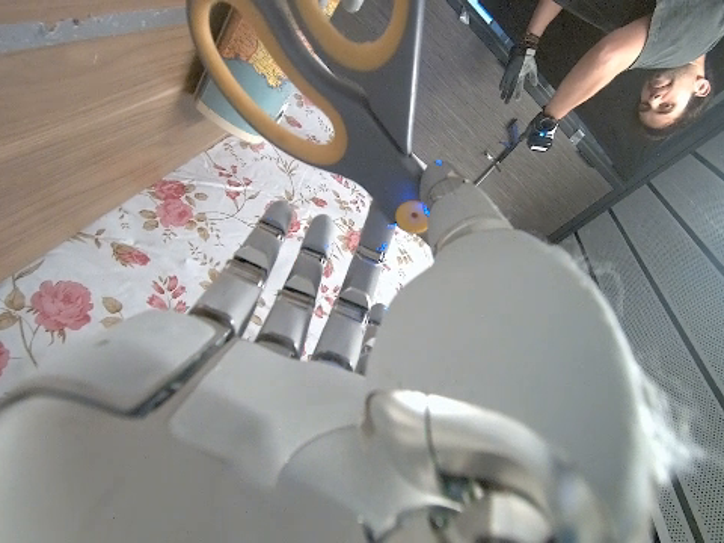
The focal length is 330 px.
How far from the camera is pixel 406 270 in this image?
855 mm

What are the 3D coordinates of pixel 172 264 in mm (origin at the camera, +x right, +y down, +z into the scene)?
(-293, -9, 518)

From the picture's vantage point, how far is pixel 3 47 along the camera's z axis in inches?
9.73

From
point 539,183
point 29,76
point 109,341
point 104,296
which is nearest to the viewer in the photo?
point 109,341

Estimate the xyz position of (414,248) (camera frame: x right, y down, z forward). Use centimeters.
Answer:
(14.3, -5.8, 93.0)

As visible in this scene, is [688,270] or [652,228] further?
[652,228]

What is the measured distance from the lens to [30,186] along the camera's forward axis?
342 millimetres

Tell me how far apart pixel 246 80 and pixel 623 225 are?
2017 mm

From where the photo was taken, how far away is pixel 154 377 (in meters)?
0.06

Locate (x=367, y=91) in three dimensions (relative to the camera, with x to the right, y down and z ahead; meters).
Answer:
(0.002, -0.056, 0.116)

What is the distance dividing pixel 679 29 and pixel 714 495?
1285 mm

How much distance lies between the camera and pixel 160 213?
552mm

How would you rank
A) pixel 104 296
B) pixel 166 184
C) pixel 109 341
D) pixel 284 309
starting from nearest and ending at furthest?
pixel 109 341
pixel 284 309
pixel 104 296
pixel 166 184

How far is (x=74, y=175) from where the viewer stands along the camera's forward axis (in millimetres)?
388

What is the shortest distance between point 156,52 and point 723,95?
223.5 centimetres

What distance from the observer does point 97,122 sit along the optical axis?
0.37 m

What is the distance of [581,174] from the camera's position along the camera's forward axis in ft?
6.17

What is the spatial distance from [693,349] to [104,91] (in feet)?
5.68

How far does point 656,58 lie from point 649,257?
2.602ft

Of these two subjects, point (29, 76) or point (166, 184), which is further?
point (166, 184)

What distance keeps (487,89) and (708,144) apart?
1.06 m

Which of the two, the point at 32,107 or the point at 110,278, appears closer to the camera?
the point at 32,107

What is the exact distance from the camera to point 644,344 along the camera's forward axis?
4.401 feet
